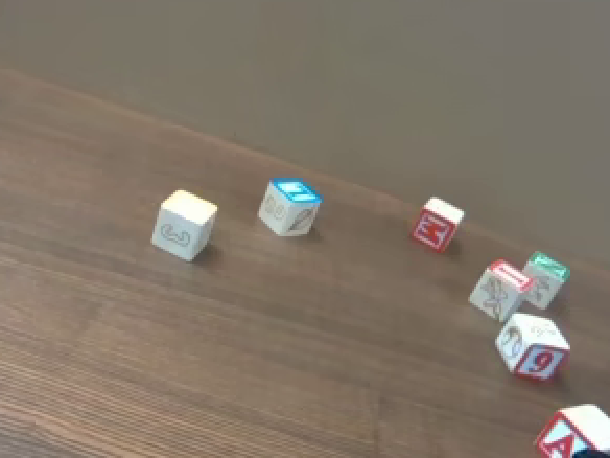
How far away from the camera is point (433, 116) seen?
1.981 ft

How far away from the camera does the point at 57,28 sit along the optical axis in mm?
581

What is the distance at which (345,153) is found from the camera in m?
0.62

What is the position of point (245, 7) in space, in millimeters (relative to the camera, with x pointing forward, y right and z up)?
(566, -51, 184)

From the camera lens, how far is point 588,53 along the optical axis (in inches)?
22.61

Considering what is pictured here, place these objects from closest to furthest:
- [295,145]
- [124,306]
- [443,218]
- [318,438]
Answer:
[318,438] → [124,306] → [443,218] → [295,145]

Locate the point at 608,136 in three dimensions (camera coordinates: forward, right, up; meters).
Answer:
(0.607, 0.258, 0.078)

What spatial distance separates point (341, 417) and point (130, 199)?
0.716 feet

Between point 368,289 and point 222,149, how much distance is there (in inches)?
7.90

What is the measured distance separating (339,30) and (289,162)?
0.12m

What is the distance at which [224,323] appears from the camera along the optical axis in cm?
39.2

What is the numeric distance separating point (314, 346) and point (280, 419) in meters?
0.07

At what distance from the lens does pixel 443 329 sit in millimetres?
473

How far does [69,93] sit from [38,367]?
346 mm

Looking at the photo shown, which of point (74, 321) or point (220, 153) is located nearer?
point (74, 321)

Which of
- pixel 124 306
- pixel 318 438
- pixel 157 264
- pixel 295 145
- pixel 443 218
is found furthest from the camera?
pixel 295 145

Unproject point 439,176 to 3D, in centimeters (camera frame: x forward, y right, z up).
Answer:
(63.1, 12.0, 4.7)

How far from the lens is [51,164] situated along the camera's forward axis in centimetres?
47.8

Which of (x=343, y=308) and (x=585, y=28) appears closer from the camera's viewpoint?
(x=343, y=308)

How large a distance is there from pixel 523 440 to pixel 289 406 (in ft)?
0.47

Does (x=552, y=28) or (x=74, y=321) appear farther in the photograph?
(x=552, y=28)

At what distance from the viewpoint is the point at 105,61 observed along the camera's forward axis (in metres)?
0.59

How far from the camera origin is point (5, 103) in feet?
1.75
